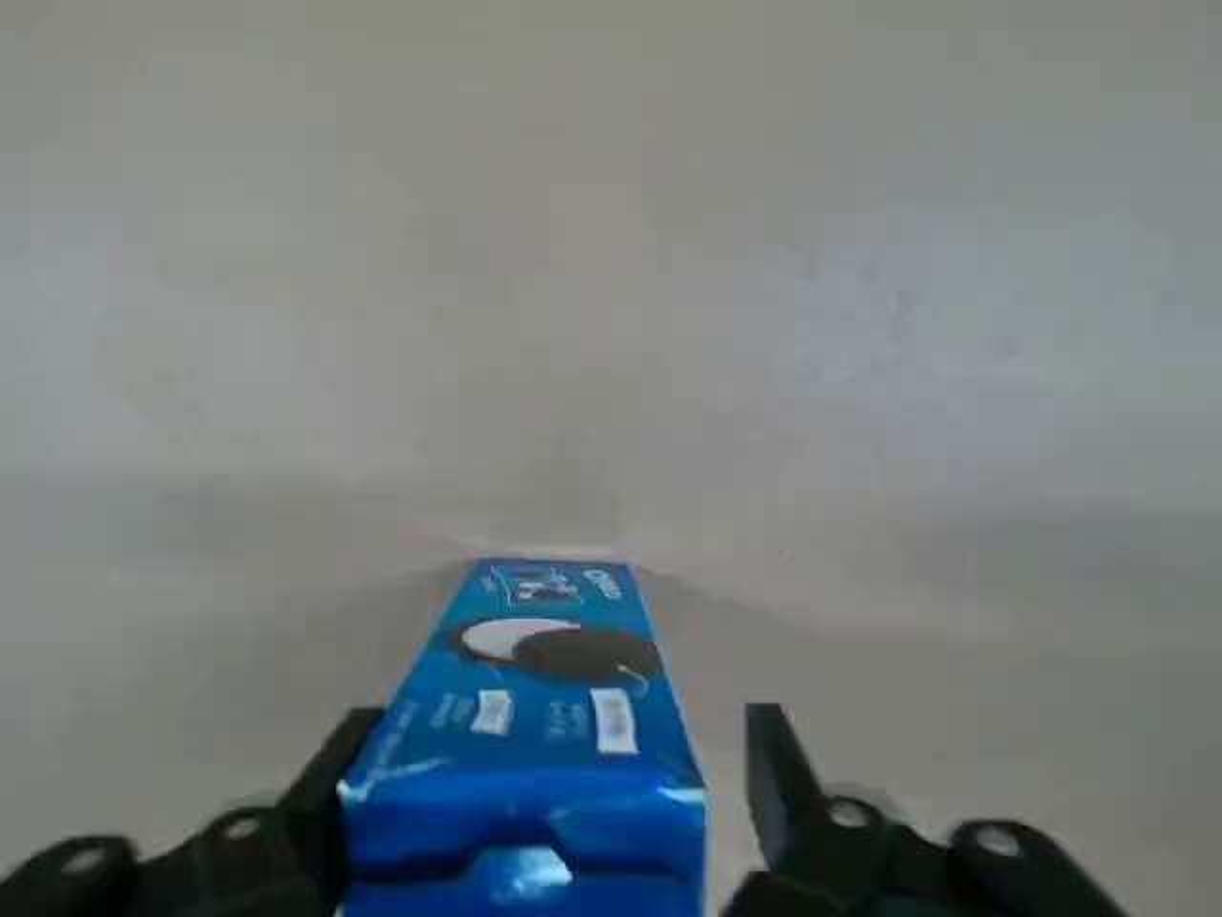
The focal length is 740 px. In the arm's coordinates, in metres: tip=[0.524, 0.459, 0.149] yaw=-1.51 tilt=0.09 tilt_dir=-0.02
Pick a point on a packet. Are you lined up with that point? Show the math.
Packet: pixel (537, 746)
Going straight down, the gripper lands at: (573, 720)
Gap right in the image ≈ -0.005 m
Gap up in the image ≈ 0.001 m
Image right, in the arm's axes = (cos(yaw), sin(yaw)) = (cos(-1.51), sin(-1.51)) = (0.061, -0.998)
Image up, in the arm's axes = (-sin(yaw), cos(yaw)) = (0.998, 0.061)
Move = gap right * image right + gap up * image up = -0.005 * (0.061, -0.998) + 0.001 * (0.998, 0.061) = (0.001, 0.005) m
New position = tip + move = (0.524, 0.459) + (0.001, 0.005) = (0.525, 0.464) m
Length of the move = sqrt(0.001^2 + 0.005^2) = 0.005 m
Lined up (within 0.02 m)? 0.005 < 0.02, so yes
